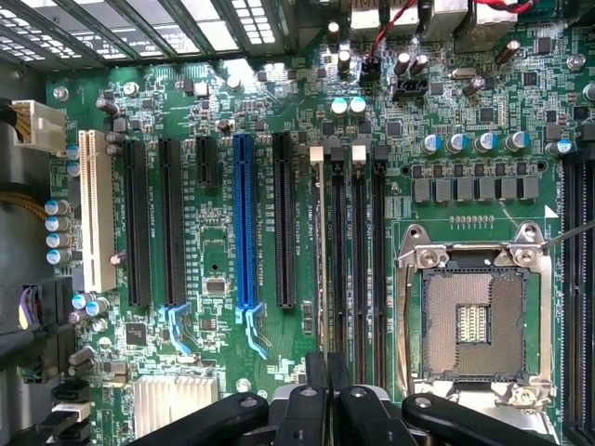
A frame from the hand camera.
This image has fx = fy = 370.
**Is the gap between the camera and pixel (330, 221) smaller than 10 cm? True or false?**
False

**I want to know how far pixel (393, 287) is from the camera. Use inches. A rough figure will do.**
Roughly 8 in from the viewpoint.

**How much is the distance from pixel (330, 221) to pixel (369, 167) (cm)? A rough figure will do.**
~3 cm

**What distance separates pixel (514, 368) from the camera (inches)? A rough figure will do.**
Maybe 7 in.

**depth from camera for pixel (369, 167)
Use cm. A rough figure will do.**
19 cm, roughly.

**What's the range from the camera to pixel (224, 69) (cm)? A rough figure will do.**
It's roughly 20 cm from the lens.

